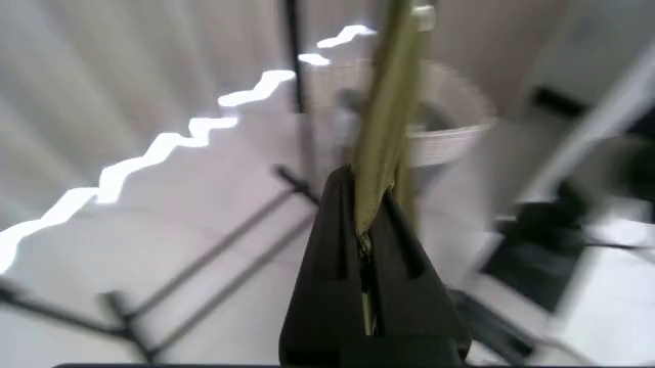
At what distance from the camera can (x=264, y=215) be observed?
1231 mm

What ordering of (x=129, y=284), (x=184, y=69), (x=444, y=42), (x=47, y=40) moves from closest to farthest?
(x=47, y=40)
(x=129, y=284)
(x=184, y=69)
(x=444, y=42)

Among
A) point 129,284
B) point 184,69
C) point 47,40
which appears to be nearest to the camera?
point 47,40

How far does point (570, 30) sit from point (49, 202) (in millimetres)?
2000

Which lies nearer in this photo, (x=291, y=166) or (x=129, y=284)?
(x=129, y=284)

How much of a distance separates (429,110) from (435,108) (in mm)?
27

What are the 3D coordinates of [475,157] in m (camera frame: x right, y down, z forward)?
(0.615, -0.111, 1.388)

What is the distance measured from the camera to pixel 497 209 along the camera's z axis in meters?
1.255

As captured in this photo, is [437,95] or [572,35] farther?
[572,35]

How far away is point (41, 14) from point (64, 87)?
0.216 meters

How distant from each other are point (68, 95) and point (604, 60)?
2.001 m

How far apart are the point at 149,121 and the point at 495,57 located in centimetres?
145.5

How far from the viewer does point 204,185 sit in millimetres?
1321

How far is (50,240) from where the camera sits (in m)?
1.192

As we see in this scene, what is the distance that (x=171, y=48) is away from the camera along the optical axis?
1189 millimetres

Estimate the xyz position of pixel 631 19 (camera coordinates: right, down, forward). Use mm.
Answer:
(1117, -609, 1224)

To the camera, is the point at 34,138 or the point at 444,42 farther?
the point at 444,42

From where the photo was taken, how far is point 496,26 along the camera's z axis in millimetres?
1335

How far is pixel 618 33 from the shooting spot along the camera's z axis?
1268 mm

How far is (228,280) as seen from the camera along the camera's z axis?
1.093 metres

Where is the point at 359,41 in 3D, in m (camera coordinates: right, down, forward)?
(0.175, -0.816, 1.879)

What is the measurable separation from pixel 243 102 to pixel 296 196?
0.624 meters

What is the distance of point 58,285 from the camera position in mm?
1094
